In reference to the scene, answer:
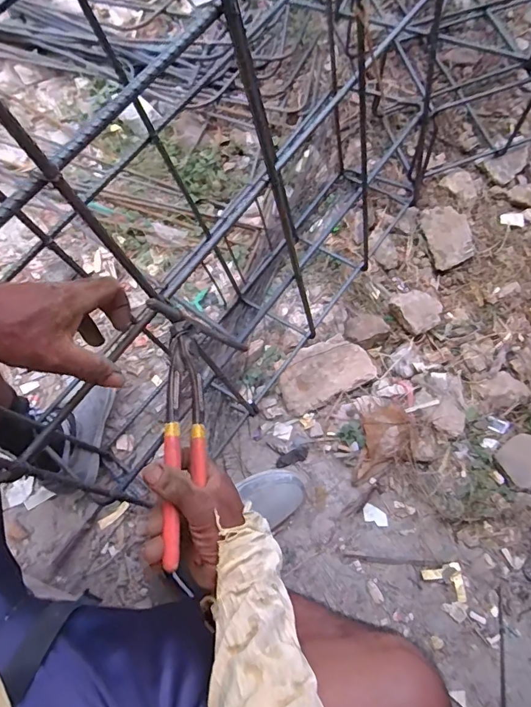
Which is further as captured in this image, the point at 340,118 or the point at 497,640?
the point at 340,118

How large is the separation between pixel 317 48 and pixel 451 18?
0.347 m

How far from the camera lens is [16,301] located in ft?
1.154

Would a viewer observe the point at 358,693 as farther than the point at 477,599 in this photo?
No

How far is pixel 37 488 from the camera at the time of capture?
2.614ft

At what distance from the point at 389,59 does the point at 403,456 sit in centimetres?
94.0

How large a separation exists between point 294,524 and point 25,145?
694 mm

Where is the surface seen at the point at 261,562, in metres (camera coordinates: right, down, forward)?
(-0.003, 0.175, 0.377)

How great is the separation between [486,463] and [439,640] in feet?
0.984

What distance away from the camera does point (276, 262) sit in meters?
0.935

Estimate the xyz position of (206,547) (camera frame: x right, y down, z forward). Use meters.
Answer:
(-0.050, 0.163, 0.379)

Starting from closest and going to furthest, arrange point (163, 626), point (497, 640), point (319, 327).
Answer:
point (163, 626) → point (497, 640) → point (319, 327)

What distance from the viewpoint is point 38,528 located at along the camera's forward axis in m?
0.769

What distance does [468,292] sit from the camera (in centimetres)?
94.4

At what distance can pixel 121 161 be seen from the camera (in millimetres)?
1060

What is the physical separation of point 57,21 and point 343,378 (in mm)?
1096

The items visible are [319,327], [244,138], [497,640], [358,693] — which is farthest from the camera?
[244,138]

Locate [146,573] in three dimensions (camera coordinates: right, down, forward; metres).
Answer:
(-0.202, 0.372, 0.761)

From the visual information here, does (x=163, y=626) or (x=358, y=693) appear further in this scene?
(x=163, y=626)

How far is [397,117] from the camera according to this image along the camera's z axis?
1.083 meters

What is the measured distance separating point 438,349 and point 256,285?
1.241 feet

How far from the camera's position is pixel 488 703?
671mm

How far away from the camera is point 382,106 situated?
107.2cm
